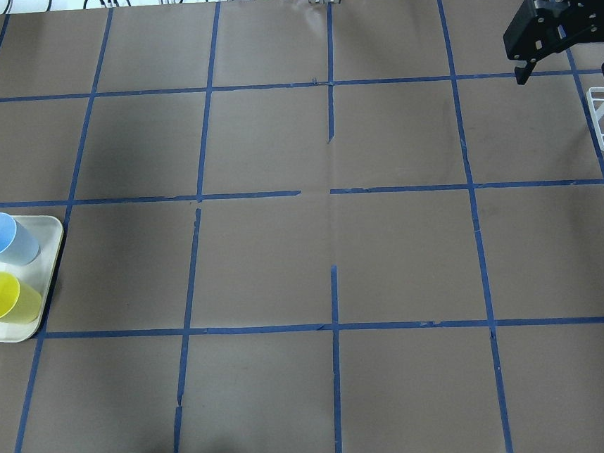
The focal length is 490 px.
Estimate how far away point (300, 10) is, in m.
1.062
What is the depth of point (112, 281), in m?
0.835
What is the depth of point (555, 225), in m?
0.834
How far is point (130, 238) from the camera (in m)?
0.869
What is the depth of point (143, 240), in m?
0.868
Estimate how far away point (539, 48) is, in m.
0.464
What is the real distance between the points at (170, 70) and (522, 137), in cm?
71.2
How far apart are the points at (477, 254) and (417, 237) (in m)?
0.102
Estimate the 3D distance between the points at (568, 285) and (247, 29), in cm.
79.1
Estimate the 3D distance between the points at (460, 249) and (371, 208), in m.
0.166
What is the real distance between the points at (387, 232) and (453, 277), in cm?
13.1
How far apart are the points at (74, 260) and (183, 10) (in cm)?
58.8
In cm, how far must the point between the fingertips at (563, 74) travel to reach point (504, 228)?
36.9
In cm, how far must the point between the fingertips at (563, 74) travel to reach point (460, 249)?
37.4
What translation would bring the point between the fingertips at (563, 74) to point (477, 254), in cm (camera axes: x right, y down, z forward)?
0.6, 22.5, 30.4
